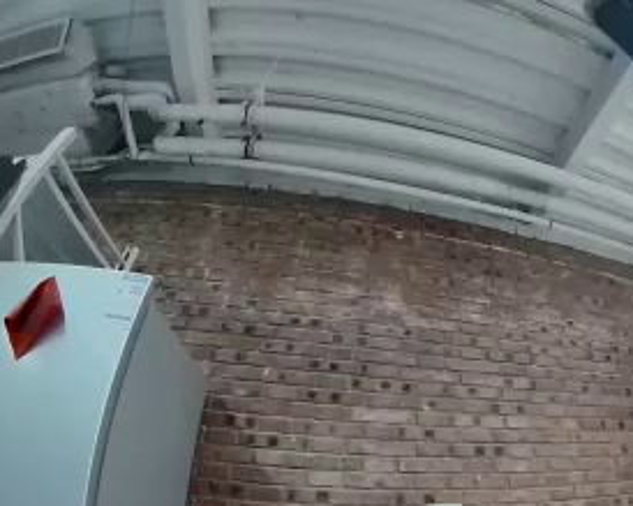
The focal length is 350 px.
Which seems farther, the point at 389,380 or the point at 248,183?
the point at 248,183

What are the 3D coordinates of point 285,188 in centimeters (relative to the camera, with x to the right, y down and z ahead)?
(-16.5, -33.5, 199.2)

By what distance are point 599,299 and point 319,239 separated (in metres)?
1.51

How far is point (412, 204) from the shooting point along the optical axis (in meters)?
1.87

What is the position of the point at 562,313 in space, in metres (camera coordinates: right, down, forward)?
(1.175, 0.237, 1.411)

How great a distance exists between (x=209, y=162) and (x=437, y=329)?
4.427 feet

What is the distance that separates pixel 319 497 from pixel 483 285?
46.27 inches

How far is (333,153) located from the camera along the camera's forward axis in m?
1.72

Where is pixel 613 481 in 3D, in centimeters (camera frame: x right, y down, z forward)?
(113.9, 88.4, 83.4)

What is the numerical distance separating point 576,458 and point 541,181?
130.4 cm

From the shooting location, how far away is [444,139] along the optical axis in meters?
1.53

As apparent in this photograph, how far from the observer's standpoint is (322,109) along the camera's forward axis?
1967 millimetres

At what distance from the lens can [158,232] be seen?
1.84 meters

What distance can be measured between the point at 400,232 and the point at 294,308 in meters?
0.66

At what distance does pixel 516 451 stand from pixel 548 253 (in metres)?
1.18

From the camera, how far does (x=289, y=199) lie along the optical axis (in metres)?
1.94

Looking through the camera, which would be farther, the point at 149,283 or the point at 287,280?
the point at 287,280

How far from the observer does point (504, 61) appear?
1.57 m

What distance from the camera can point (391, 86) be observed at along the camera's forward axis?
5.998 ft

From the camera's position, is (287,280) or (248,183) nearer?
(287,280)

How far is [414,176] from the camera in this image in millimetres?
1668
